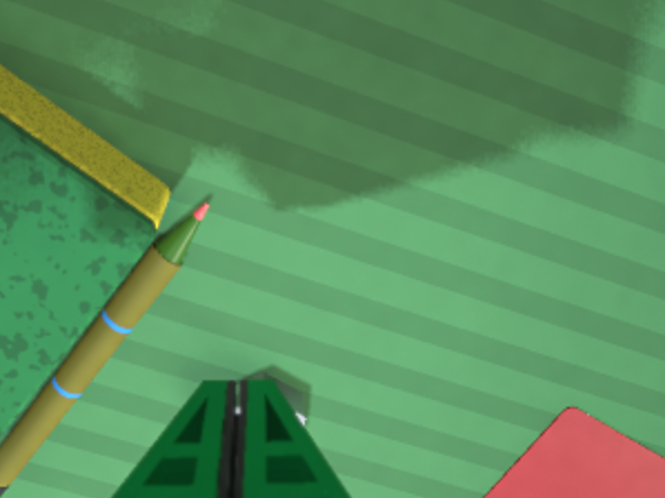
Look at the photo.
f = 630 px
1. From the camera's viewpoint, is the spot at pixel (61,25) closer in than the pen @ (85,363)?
Yes
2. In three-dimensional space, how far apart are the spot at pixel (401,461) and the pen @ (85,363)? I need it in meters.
0.111
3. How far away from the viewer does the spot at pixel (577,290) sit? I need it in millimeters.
205
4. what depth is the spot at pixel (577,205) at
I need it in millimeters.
195
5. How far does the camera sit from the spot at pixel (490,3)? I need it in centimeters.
17.0
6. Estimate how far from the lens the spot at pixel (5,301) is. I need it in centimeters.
14.1
